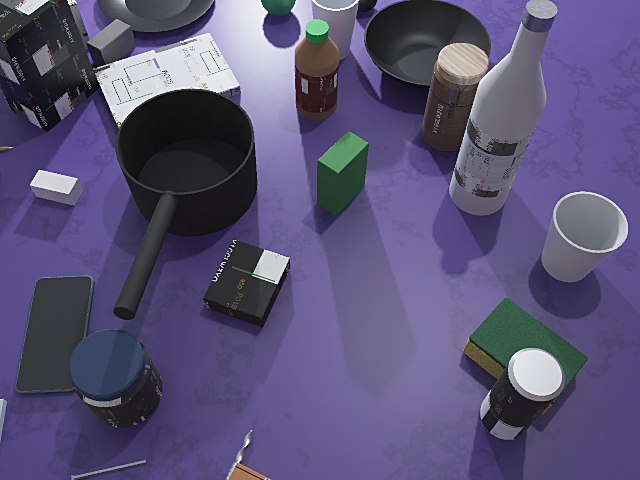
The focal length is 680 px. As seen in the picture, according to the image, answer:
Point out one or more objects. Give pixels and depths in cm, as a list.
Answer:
- bottle [503,118]: 73.8 cm
- cup [585,230]: 83.9 cm

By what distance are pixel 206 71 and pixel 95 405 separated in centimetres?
53.5

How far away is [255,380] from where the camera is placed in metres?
0.768

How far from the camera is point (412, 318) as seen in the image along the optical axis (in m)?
0.811

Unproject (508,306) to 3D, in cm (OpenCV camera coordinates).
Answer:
(21.6, 7.6, 77.5)

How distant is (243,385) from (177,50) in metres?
0.541

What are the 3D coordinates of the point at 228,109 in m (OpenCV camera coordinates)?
(-0.120, -0.171, 0.885)

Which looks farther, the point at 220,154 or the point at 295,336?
the point at 220,154

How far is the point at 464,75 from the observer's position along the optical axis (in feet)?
2.721

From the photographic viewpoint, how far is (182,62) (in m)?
1.017

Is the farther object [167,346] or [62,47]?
[62,47]

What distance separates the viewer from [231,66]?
40.72 inches

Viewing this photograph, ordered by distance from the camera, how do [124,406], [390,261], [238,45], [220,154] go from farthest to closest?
[238,45] > [220,154] > [390,261] > [124,406]

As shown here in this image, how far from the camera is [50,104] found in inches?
36.95

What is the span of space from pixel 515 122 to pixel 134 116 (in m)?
0.466

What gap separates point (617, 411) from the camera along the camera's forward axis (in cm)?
75.3

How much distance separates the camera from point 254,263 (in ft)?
2.687

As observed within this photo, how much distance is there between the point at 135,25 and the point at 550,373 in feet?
2.650
